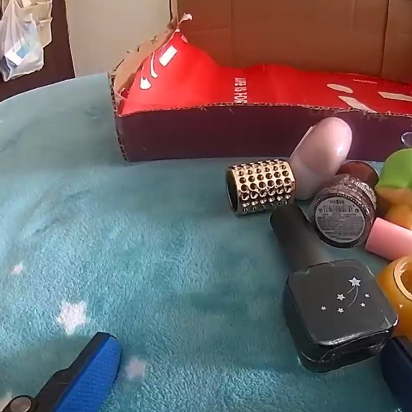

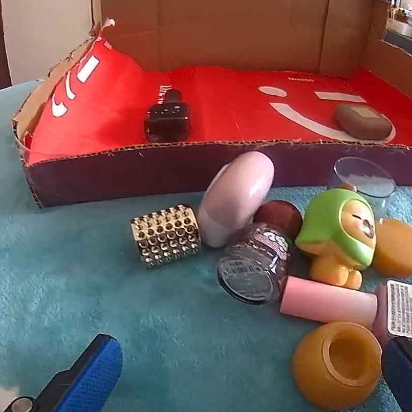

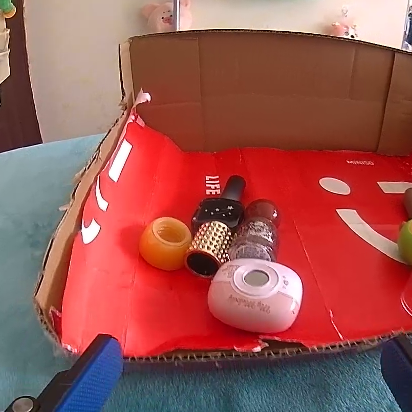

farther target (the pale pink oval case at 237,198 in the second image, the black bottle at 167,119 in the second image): the black bottle
